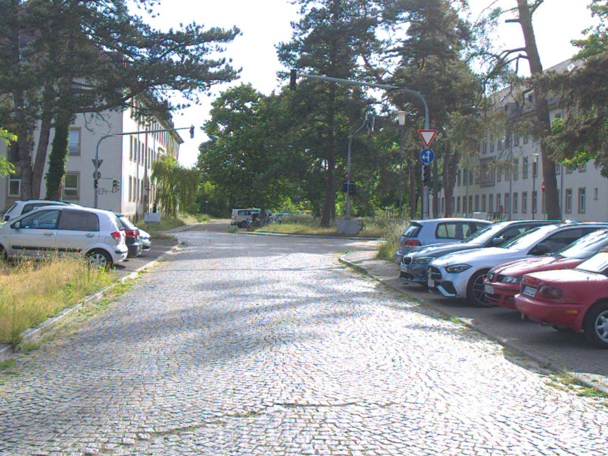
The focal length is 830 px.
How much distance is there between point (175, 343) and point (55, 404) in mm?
3309

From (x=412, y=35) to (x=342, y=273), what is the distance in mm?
39069

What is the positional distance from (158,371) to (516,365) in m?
4.19

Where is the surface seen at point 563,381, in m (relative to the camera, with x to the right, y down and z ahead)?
(2.68, 1.52, 8.90)

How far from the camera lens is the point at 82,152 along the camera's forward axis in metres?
67.2

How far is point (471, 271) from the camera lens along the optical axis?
15207 millimetres

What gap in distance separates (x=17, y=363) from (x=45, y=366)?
1.11 feet

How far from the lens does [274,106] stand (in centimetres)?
6476

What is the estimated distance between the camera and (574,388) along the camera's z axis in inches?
335

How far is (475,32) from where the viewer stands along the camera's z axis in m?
37.3

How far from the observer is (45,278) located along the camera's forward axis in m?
15.5

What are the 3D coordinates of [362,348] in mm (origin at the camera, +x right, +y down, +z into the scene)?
(677, 1347, 9902)

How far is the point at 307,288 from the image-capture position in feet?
57.9

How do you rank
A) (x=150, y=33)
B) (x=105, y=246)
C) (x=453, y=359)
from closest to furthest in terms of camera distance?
(x=453, y=359)
(x=105, y=246)
(x=150, y=33)

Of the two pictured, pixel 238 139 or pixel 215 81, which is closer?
pixel 215 81

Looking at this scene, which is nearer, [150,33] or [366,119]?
[150,33]

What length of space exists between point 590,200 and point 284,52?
30027 millimetres

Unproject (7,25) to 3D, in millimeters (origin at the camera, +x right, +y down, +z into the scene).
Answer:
(-12467, -8119, 34258)

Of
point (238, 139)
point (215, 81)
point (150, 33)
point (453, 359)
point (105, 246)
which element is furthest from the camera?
point (238, 139)

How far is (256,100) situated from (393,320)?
65.9m

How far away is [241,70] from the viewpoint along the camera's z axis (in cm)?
3888

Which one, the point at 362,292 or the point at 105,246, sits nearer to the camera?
the point at 362,292

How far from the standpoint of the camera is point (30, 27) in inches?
1395
